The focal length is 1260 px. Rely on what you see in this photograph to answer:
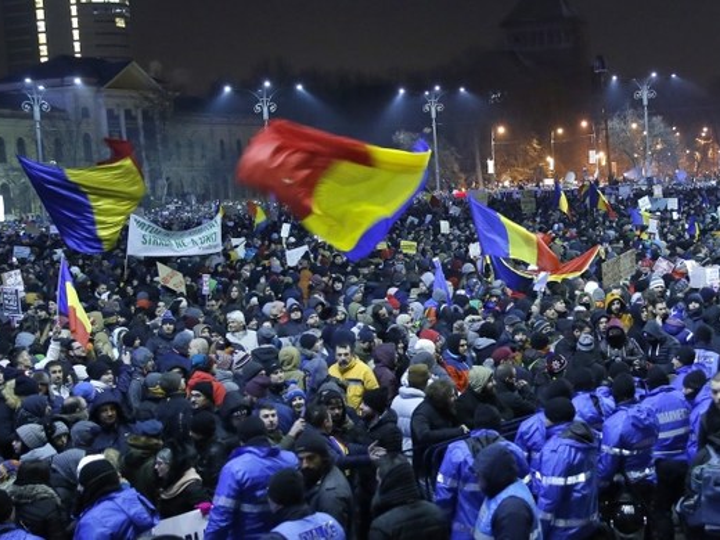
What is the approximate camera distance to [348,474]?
776 cm

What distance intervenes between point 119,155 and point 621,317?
21.0 feet

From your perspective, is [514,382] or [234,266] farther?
[234,266]

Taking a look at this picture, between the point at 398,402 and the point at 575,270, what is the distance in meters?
7.17

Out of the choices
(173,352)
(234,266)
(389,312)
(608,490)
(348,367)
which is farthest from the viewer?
(234,266)

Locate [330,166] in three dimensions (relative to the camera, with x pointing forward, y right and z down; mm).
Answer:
(10576, -247, -862)

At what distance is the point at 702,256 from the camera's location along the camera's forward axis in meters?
20.2

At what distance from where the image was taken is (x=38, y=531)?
6.35 meters

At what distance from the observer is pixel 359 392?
1007 cm

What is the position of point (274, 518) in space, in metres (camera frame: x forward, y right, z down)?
(6.36, -0.42, 1.24)

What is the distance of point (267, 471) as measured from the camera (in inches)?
256

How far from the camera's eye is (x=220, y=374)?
10.7 meters

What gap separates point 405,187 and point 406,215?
30.9 m

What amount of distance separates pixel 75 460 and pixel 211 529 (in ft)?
5.09

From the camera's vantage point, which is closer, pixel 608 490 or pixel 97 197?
pixel 608 490

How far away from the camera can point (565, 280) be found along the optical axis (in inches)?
700

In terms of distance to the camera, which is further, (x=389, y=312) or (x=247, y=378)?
(x=389, y=312)

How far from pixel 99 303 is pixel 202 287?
2.24 m

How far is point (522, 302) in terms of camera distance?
15024 mm

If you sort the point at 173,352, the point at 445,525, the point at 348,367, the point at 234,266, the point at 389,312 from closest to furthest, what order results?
the point at 445,525, the point at 348,367, the point at 173,352, the point at 389,312, the point at 234,266

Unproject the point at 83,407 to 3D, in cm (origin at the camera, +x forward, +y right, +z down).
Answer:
(877, -188, 94)

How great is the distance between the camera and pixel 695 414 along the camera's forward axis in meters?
8.32

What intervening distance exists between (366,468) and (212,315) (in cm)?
932
